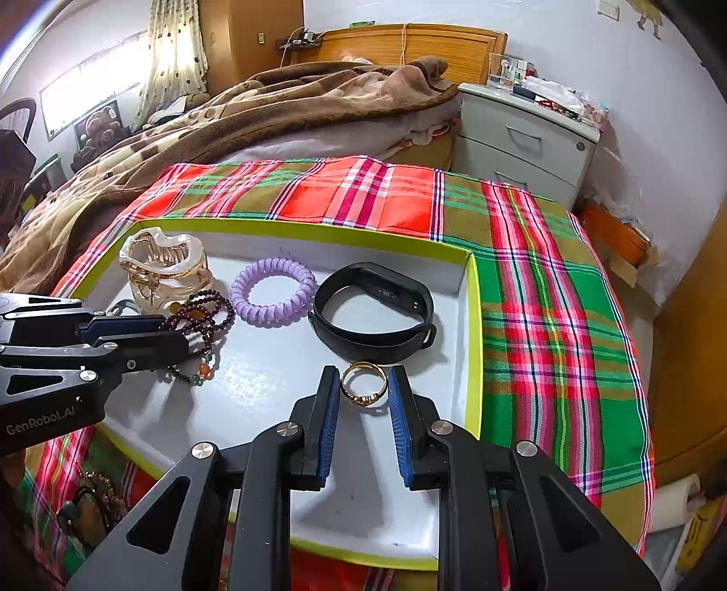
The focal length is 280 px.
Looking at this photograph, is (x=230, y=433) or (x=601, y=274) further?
(x=601, y=274)

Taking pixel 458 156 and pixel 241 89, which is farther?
pixel 241 89

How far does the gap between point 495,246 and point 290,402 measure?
182 mm

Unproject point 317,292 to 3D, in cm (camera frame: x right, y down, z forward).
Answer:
(-2.3, -0.7, 14.8)

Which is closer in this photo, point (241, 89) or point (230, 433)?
point (230, 433)

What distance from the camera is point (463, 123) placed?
634 millimetres

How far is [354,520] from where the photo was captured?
0.293 ft

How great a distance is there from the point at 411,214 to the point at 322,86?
0.940m

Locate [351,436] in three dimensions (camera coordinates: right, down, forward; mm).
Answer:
(-5, 58, 114)

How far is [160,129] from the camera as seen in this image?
77.8 cm

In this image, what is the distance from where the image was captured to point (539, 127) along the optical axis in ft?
1.593

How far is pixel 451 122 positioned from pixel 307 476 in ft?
2.979

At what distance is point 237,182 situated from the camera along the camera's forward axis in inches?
10.60

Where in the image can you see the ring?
[364,387]

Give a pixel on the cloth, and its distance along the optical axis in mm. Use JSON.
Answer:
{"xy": [545, 296], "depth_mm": 163}

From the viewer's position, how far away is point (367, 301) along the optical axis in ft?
0.528

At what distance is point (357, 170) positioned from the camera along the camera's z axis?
25.5 cm

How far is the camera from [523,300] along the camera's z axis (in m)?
0.162

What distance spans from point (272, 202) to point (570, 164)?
702mm
